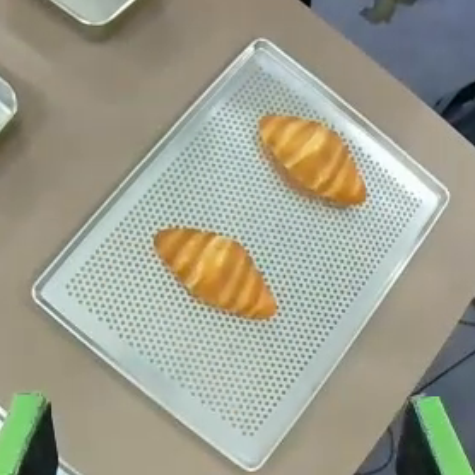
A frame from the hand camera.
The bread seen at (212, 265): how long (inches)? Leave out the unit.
5.3

